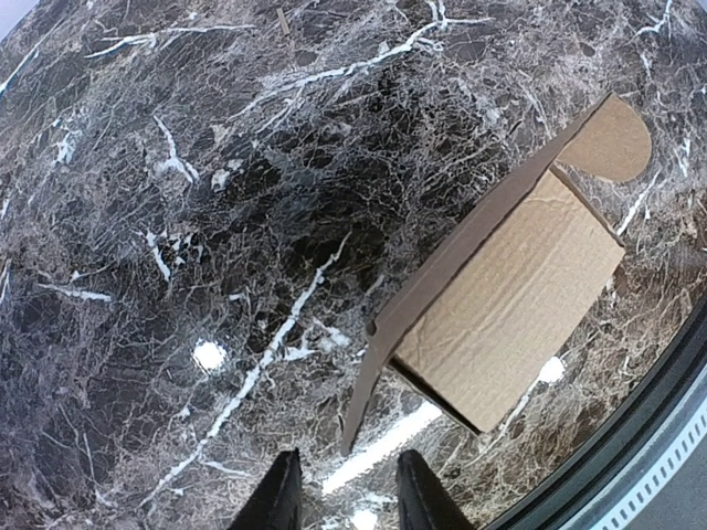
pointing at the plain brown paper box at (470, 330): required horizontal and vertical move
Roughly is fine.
5 centimeters to the right / 1 centimeter up
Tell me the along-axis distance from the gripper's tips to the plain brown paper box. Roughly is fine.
around 6 centimeters
